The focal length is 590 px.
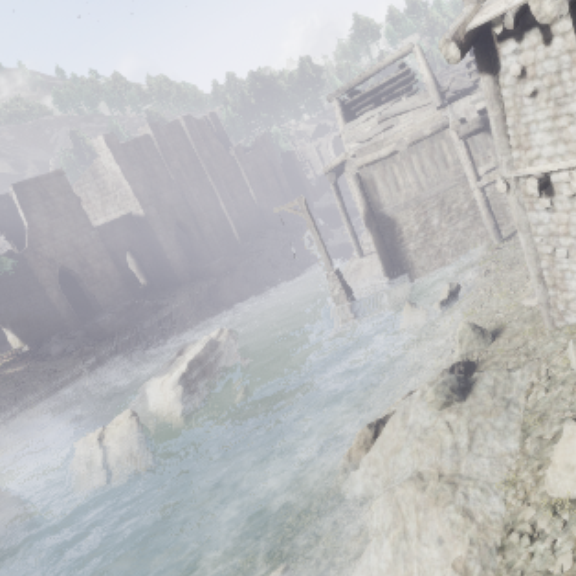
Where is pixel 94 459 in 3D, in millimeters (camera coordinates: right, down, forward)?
(-6202, 5704, 20734)

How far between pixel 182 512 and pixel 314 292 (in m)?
20.5

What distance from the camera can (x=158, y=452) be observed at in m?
21.7

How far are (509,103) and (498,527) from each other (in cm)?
764

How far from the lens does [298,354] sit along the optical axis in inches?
981

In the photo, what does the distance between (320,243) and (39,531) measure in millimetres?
14676

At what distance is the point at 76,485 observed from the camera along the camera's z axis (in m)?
21.5

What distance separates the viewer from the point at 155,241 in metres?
49.5

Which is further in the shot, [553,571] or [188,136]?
[188,136]

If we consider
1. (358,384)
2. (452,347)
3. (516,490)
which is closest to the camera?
(516,490)

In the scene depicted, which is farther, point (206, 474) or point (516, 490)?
point (206, 474)

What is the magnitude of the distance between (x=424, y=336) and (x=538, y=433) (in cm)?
929

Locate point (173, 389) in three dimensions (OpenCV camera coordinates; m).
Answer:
(-4.27, 3.99, 23.97)

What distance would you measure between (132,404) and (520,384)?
57.9ft

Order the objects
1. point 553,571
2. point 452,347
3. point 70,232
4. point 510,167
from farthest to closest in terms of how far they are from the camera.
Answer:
point 70,232 > point 452,347 > point 510,167 > point 553,571

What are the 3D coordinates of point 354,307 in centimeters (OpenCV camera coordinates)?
(309, 85, 2581)

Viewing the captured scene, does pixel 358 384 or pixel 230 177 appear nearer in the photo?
pixel 358 384

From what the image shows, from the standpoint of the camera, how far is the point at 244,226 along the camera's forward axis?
5870cm

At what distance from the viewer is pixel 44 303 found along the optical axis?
41.3 metres

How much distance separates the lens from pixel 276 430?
18.0 m

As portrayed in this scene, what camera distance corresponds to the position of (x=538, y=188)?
10417 mm

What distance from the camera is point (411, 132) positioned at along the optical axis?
2537 cm

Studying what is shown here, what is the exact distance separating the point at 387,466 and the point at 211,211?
46189mm
